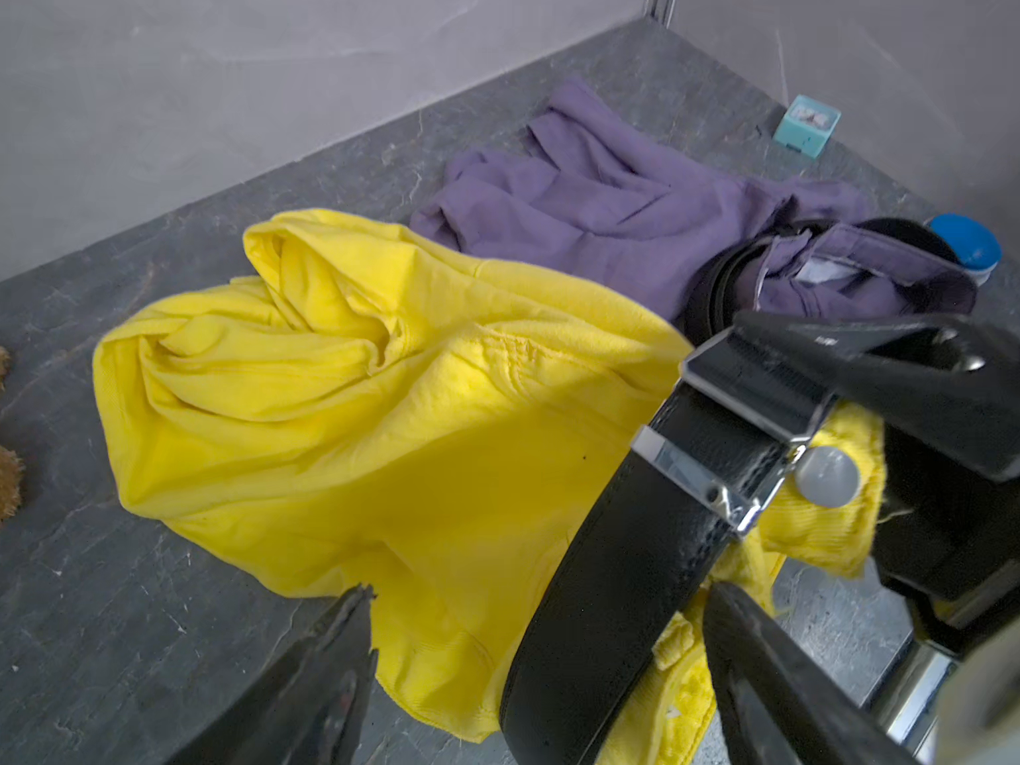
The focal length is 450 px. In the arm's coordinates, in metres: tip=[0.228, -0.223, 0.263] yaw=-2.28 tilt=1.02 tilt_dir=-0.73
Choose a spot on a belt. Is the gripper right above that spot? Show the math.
Belt: at (621, 582)
Spot straight below the gripper: (535, 628)
Offset right in the image ≈ 0.025 m
Offset up in the image ≈ 0.009 m
Image right, in the arm's axes = (cos(yaw), sin(yaw)) = (cos(-2.28), sin(-2.28)) = (-0.651, -0.759)
Image up, in the arm's axes = (-sin(yaw), cos(yaw)) = (0.759, -0.651)
Move = offset right × image right + offset up × image up = 0.025 × (-0.651, -0.759) + 0.009 × (0.759, -0.651) = (-0.009, -0.025) m
Target = tip + move = (0.228, -0.223) + (-0.009, -0.025) = (0.219, -0.248) m
Distance to move = √((-0.009)² + (-0.025)²) = 0.027 m
Lined up (within 0.02 m)? 0.027 ≥ 0.02, so no
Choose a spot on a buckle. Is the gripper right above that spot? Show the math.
Buckle: at (752, 397)
Spot straight below the gripper: (535, 628)
Offset right in the image ≈ 0.062 m
Offset up in the image ≈ 0.052 m
Image right, in the arm's axes = (cos(yaw), sin(yaw)) = (cos(-2.28), sin(-2.28)) = (-0.651, -0.759)
Image up, in the arm's axes = (-sin(yaw), cos(yaw)) = (0.759, -0.651)
Move = offset right × image right + offset up × image up = 0.062 × (-0.651, -0.759) + 0.052 × (0.759, -0.651) = (-0.001, -0.081) m
Target = tip + move = (0.228, -0.223) + (-0.001, -0.081) = (0.227, -0.304) m
Distance to move = √((-0.001)² + (-0.081)²) = 0.081 m
Lined up (within 0.02 m)? 0.081 ≥ 0.02, so no
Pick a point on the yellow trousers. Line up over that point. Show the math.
Yellow trousers: at (353, 410)
Spot straight below the gripper: (535, 628)
Offset right in the image ≈ -0.131 m
Offset up in the image ≈ 0.137 m
Image right, in the arm's axes = (cos(yaw), sin(yaw)) = (cos(-2.28), sin(-2.28)) = (-0.651, -0.759)
Image up, in the arm's axes = (-sin(yaw), cos(yaw)) = (0.759, -0.651)
Move = offset right × image right + offset up × image up = -0.131 × (-0.651, -0.759) + 0.137 × (0.759, -0.651) = (0.189, 0.010) m
Target = tip + move = (0.228, -0.223) + (0.189, 0.010) = (0.417, -0.213) m
Distance to move = √(0.189² + 0.010²) = 0.189 m
Lined up before the move (within 0.02 m)? 0.189 ≥ 0.02, so no
